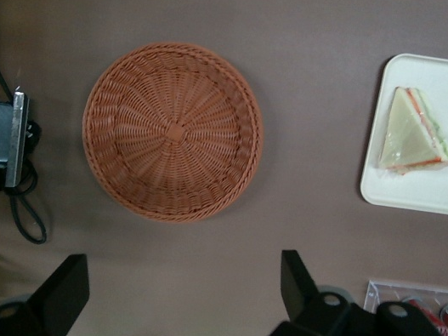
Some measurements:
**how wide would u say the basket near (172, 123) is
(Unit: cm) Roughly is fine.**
29cm

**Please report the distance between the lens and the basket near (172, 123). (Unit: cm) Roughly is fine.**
57cm

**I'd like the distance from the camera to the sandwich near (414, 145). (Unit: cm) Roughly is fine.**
58cm

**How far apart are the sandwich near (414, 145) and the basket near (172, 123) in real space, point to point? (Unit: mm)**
425mm

